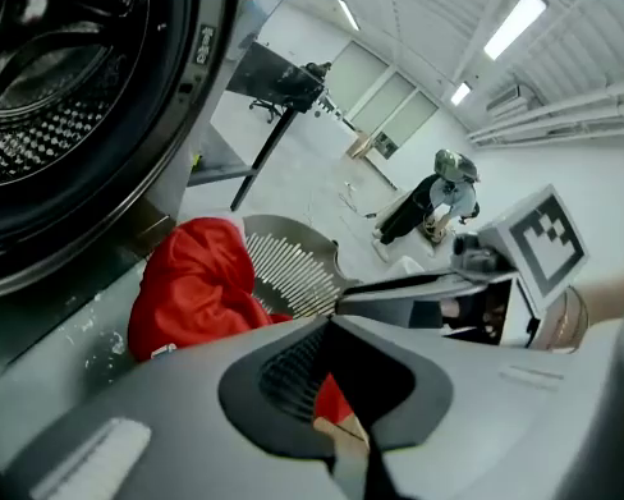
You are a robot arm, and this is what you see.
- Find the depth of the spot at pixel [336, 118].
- The spot at pixel [336, 118] sits about 8.4 feet away.
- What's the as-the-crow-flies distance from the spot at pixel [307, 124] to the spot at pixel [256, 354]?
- Best guess: 11.0 feet.
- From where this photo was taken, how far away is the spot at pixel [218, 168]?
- Depth: 2.4 feet.
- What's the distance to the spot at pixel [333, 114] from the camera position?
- I'd estimate 8.4 feet.
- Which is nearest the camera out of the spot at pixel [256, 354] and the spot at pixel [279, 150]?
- The spot at pixel [256, 354], I think.
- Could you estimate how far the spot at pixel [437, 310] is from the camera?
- It's about 0.4 feet away.
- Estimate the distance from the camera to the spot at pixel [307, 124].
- Roughly 8.9 feet from the viewpoint.
